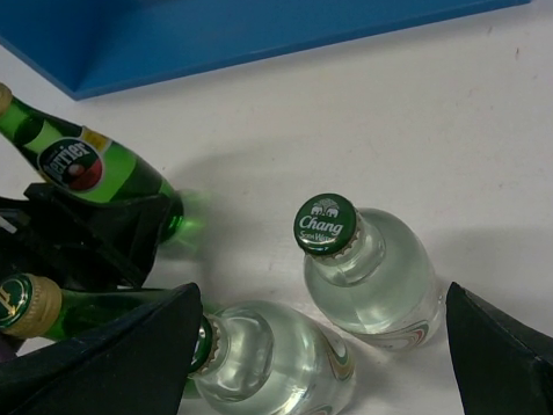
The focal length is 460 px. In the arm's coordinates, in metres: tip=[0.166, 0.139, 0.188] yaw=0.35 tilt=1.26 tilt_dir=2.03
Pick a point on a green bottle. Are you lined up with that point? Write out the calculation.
Green bottle: at (74, 158)
Where the gripper would land if it went straight down: (419, 361)
Error right in the picture ~ -0.211 m
Error up in the picture ~ 0.131 m
Picture right, in the arm's axes = (cos(yaw), sin(yaw)) = (cos(0.35), sin(0.35)) = (0.939, 0.343)
Picture up, in the arm's axes = (-sin(yaw), cos(yaw)) = (-0.343, 0.939)
Move = error right * picture right + error up * picture up = -0.211 * (0.939, 0.343) + 0.131 * (-0.343, 0.939) = (-0.243, 0.051) m
Target = tip + move = (0.166, 0.139) + (-0.243, 0.051) = (-0.077, 0.190) m
Length of the move = sqrt((-0.243)**2 + 0.051**2) = 0.248 m
Lined up (within 0.02 m)? 0.248 >= 0.02, so no
